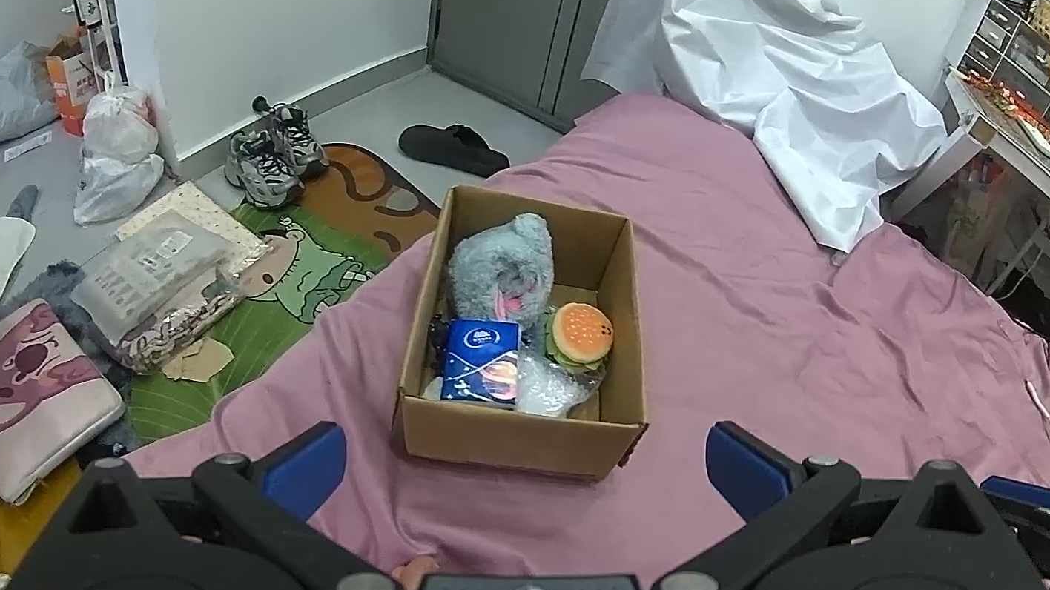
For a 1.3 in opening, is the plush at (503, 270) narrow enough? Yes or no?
no
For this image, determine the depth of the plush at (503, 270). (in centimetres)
41.7 cm
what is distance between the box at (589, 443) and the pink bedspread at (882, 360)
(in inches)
15.3 in
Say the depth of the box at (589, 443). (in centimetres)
33.6 cm
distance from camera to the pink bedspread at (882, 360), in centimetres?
50.9 cm
